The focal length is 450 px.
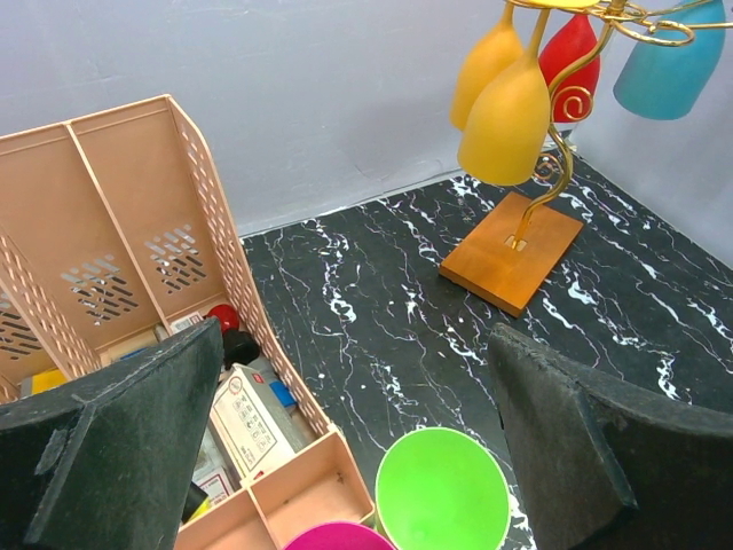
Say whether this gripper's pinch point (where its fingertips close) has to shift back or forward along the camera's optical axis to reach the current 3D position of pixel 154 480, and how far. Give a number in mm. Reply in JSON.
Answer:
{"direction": "back", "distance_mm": 49}

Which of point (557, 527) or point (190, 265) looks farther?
point (190, 265)

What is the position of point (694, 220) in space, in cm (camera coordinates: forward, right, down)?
(70.2, 53.3, -9.1)

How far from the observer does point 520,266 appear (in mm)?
603

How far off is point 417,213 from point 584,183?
30.8cm

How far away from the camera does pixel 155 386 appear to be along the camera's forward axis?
3.99 inches

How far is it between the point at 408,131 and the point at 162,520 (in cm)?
67.8

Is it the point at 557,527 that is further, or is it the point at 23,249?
the point at 23,249

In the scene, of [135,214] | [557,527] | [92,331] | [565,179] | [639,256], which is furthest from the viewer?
[639,256]

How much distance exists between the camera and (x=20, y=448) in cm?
6.1

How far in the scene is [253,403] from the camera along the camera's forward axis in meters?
0.418

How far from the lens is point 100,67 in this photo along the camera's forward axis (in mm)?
470

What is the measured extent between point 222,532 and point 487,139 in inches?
16.73

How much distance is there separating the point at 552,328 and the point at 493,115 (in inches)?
11.09

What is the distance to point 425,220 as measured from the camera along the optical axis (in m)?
0.693

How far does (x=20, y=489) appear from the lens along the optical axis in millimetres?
62

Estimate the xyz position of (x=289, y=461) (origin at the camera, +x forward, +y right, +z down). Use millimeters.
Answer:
(359, -55, 147)

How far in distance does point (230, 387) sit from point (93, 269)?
0.584ft

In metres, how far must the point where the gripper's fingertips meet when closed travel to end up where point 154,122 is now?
0.326

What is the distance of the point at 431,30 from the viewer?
24.11 inches

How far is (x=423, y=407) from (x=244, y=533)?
21.4 cm

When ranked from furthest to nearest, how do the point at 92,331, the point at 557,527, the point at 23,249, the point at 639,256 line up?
the point at 639,256 → the point at 92,331 → the point at 23,249 → the point at 557,527

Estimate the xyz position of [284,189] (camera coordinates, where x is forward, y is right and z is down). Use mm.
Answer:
(669, -110, -132)

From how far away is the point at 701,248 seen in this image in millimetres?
665

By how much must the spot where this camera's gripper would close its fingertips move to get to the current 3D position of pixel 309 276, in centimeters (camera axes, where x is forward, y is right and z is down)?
(46.0, -6.4, -2.1)

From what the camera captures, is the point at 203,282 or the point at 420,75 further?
the point at 420,75

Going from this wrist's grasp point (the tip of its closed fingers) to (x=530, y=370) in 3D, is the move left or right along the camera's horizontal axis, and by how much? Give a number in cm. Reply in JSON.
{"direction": "right", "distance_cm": 4.4}
